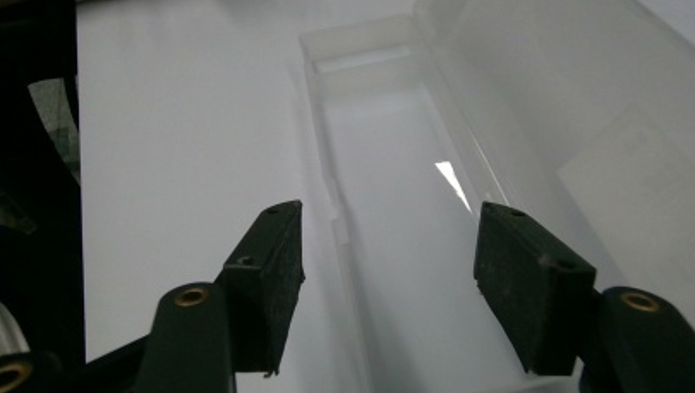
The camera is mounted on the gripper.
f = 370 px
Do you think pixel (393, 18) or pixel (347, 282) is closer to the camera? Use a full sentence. Of pixel (393, 18) and pixel (347, 282), the shallower in depth is pixel (347, 282).
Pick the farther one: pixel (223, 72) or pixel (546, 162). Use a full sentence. From the camera's viewpoint, the farther of pixel (223, 72) and pixel (546, 162) is pixel (223, 72).
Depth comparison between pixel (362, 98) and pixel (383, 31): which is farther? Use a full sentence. Between pixel (362, 98) and pixel (383, 31), the object deeper in the scene is pixel (383, 31).
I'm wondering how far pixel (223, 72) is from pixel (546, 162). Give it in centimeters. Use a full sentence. distance from pixel (546, 162) to pixel (223, 72) is roughly 20.4 centimeters
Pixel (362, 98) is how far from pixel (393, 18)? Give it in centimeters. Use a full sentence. The 3D distance between pixel (393, 18) and pixel (362, 98) comes to 8.1 centimeters.
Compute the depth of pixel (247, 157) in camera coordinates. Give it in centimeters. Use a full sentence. Pixel (247, 157) appears at a camera distance of 20.5 centimeters.
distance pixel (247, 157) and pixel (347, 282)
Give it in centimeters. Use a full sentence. The distance of pixel (247, 157) from pixel (347, 282) is about 9.3 centimeters.
